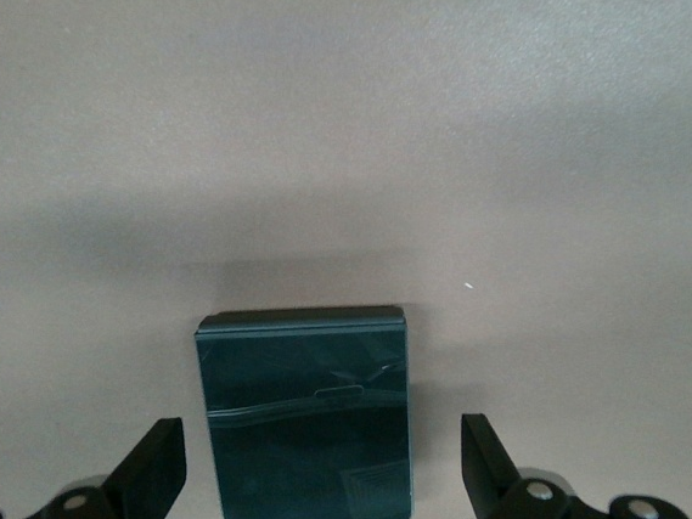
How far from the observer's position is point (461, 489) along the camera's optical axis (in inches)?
7.41

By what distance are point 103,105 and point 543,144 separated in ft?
0.485

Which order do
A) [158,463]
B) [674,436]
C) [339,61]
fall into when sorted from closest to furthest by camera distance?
[158,463], [339,61], [674,436]

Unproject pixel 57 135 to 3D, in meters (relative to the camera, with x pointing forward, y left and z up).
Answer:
(0.161, 0.099, 0.043)

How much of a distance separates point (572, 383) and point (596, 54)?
0.116 m

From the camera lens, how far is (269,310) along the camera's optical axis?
0.172 m

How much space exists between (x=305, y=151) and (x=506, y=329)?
96mm

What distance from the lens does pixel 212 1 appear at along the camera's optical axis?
149 millimetres

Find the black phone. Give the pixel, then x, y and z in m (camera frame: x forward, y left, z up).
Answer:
(305, 417), at (0.165, 0.014, -0.055)

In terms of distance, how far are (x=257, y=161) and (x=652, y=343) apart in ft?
0.514

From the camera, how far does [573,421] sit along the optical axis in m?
0.179

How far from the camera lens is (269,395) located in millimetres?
163

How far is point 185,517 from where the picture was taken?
0.197 m

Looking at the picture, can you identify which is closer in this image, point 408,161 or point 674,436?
point 408,161

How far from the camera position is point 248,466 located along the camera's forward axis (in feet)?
0.559

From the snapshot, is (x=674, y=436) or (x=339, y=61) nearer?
(x=339, y=61)

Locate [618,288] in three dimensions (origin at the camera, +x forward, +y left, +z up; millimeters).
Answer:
(165, -97, -10)

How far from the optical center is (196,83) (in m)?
0.155
